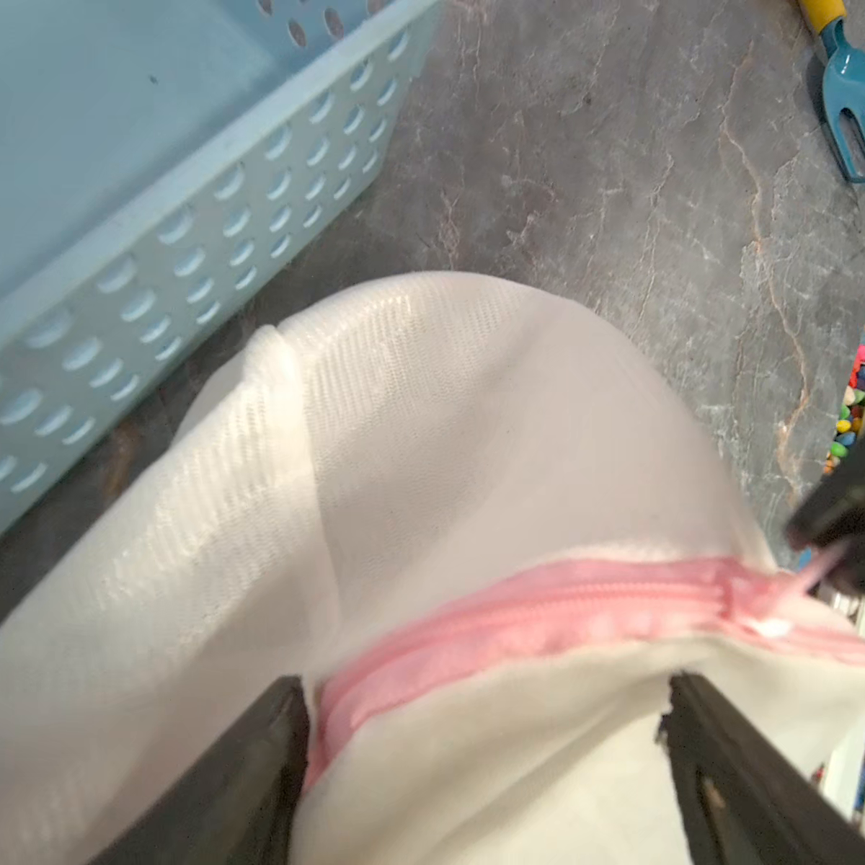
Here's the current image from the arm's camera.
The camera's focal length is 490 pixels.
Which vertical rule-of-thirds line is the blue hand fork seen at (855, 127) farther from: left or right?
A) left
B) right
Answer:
A
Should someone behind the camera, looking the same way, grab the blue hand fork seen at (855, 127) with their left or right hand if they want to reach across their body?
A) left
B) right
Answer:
A
